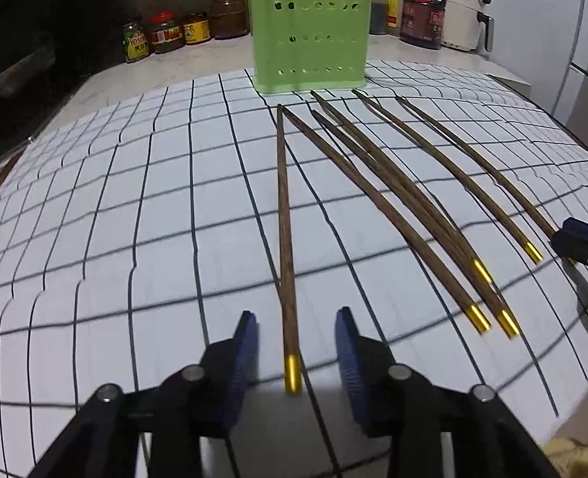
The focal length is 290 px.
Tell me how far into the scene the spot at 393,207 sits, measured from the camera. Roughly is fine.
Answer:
around 0.18 m
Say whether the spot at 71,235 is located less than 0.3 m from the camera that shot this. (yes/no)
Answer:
yes
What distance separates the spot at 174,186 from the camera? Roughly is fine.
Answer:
around 0.20 m
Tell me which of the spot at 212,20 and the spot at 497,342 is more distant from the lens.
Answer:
the spot at 212,20
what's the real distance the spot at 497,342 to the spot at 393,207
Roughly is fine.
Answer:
around 0.10 m
